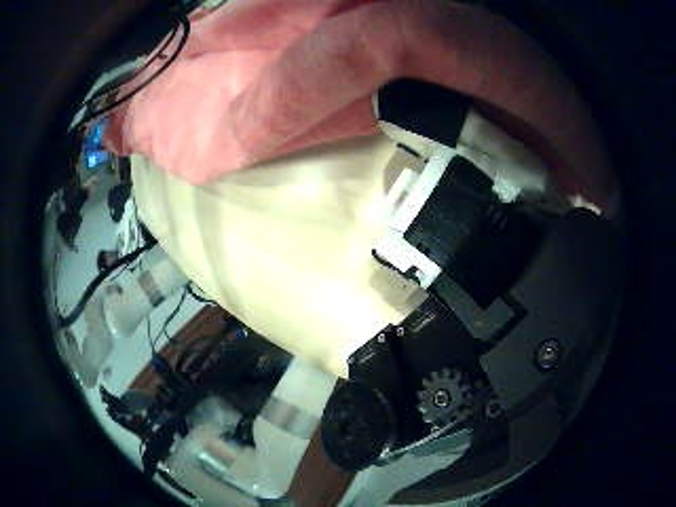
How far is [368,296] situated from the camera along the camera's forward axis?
4.45 inches

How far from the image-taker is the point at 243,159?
0.095m

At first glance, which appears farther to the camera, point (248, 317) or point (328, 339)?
point (248, 317)

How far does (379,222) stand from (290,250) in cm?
6.9

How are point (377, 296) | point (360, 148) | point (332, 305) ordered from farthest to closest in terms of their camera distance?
point (332, 305) → point (377, 296) → point (360, 148)

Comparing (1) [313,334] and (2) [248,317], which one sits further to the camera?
(2) [248,317]

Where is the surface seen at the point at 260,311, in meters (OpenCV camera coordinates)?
(-0.096, 0.084, 0.194)

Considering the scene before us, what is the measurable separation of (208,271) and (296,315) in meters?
0.169

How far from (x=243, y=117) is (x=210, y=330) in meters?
1.825

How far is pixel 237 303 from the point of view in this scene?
0.707ft

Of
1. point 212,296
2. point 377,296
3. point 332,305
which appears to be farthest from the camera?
point 212,296

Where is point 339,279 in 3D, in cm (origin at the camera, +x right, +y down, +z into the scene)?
(0.5, 2.3, 11.6)

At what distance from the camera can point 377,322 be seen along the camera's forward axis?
12.4cm

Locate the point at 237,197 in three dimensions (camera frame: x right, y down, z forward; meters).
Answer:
(-0.077, -0.042, 0.114)

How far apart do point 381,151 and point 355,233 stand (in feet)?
0.154

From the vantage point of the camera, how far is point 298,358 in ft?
0.795

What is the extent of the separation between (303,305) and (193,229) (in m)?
0.181

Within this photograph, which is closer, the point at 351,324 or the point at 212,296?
the point at 351,324

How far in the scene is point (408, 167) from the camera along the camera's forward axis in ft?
0.218

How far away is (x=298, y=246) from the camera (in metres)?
0.114

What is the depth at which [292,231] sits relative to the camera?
110 mm

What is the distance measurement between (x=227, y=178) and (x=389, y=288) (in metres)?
0.152

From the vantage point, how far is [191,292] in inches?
16.45
